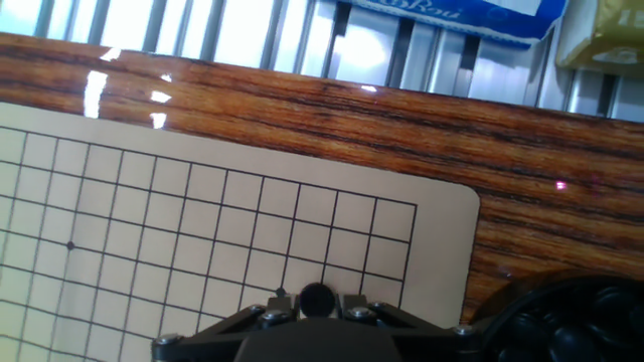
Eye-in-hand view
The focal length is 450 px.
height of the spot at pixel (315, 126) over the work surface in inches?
0.0
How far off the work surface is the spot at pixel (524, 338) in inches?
1.7
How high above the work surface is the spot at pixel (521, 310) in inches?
1.8
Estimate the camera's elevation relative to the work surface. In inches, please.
10.8
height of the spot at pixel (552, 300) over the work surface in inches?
1.6
